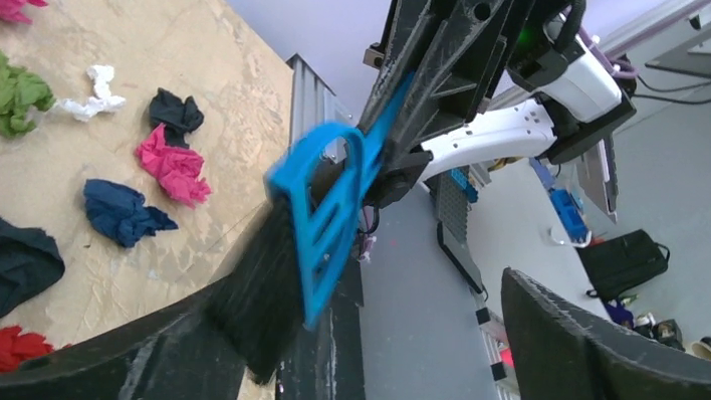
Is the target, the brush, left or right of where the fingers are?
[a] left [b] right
[a]
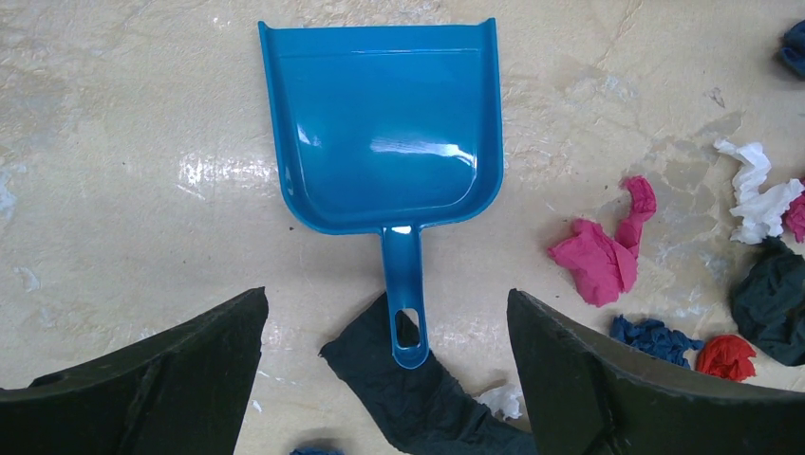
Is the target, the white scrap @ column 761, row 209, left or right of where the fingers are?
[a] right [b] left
[a]
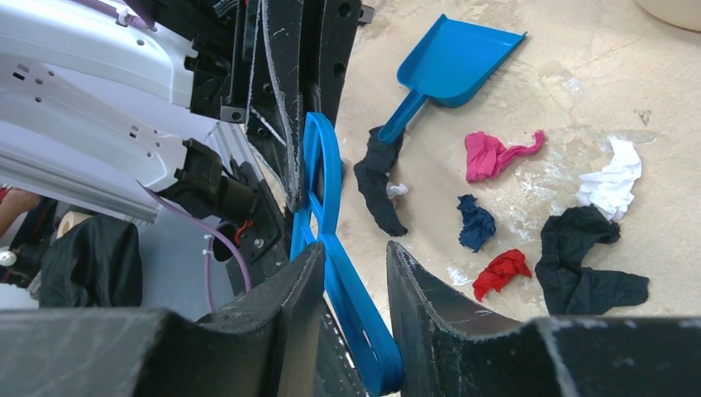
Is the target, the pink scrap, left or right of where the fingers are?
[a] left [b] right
[b]
